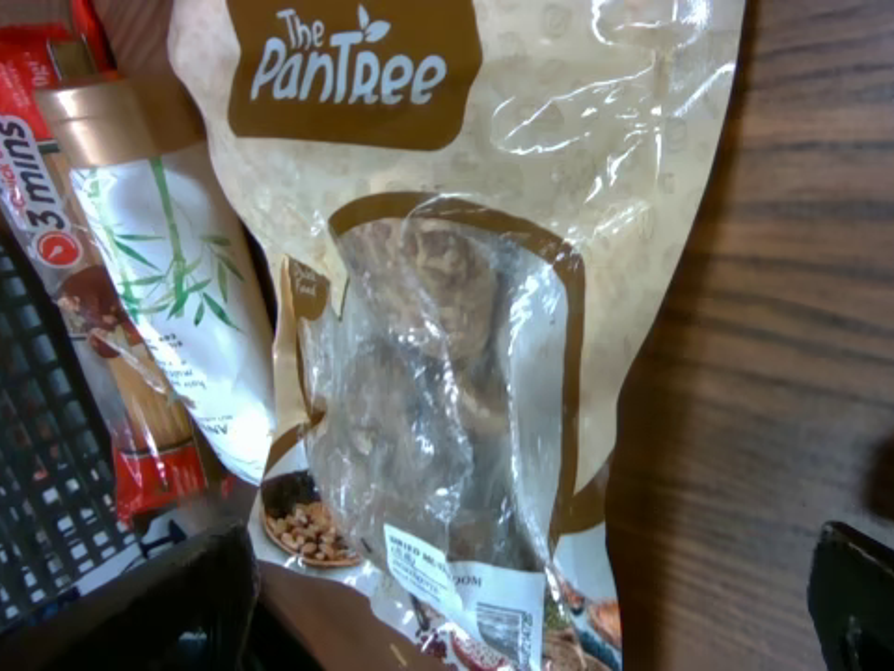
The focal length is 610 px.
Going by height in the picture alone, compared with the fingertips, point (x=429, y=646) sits lower.
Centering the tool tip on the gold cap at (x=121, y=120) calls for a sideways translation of 14 cm to the left.
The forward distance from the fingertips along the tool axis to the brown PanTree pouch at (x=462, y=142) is 4 cm.
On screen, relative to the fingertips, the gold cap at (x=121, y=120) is higher.
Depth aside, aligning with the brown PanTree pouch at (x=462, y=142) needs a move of 1 cm to the left and 6 cm up.
